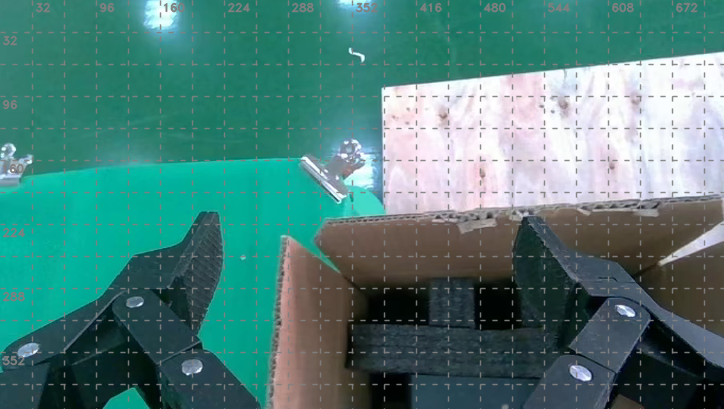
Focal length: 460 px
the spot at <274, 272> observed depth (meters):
0.53
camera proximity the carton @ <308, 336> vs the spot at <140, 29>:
carton @ <308, 336>
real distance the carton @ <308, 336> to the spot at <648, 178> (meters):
0.38
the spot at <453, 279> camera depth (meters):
0.42
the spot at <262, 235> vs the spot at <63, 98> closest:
spot at <262, 235>
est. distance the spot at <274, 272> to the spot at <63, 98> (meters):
0.44
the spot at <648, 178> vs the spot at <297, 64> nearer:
spot at <648, 178>
